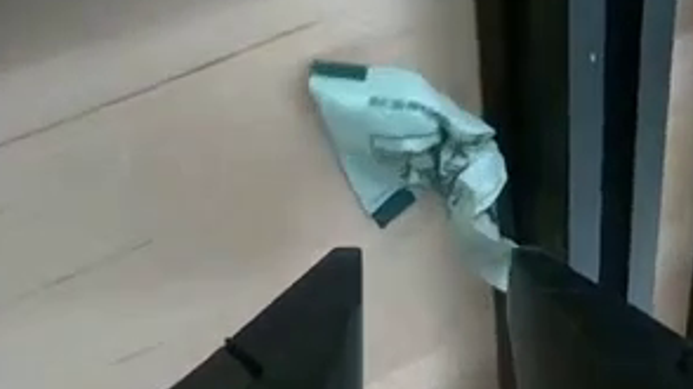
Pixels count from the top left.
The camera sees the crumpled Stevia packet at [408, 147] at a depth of 11 centimeters.
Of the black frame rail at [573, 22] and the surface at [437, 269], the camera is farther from the surface at [437, 269].
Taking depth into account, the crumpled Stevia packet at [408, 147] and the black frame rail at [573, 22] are 3 centimeters apart.
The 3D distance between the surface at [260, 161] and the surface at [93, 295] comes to 3 centimeters.
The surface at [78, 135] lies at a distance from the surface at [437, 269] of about 7 centimeters.
